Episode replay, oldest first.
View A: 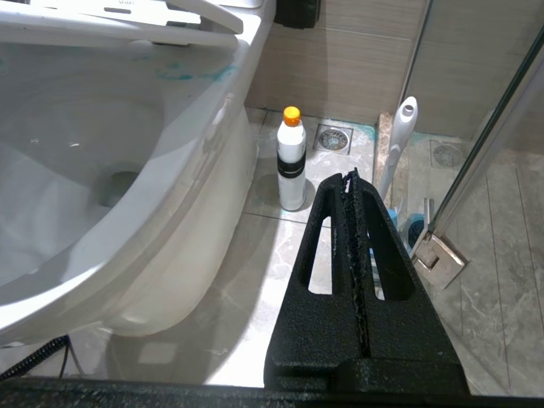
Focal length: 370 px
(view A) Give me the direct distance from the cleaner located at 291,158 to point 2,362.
68 cm
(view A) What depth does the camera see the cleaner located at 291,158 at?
74 cm
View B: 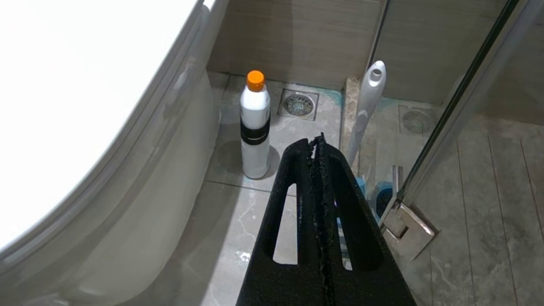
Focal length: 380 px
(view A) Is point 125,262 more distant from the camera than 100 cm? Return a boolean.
False
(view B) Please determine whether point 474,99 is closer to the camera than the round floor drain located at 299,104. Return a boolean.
True
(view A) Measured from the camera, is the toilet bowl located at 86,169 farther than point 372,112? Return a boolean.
False
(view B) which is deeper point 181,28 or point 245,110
Point 245,110
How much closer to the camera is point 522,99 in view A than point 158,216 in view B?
43 cm
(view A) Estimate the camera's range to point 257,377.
69 cm
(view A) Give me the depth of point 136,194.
44 cm
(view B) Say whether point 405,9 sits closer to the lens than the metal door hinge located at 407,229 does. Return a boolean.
False
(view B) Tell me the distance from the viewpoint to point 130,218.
63 cm
